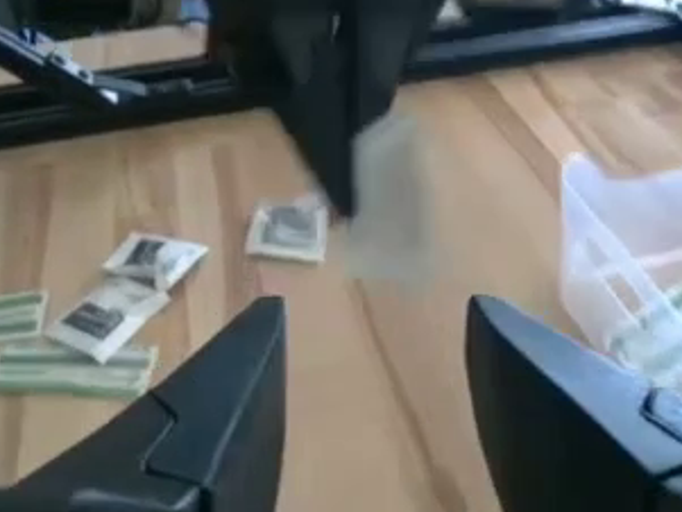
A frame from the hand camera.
### Give your best guess for how wide the white packet seen at (x=96, y=327) is. (in meters)
Around 0.05 meters.

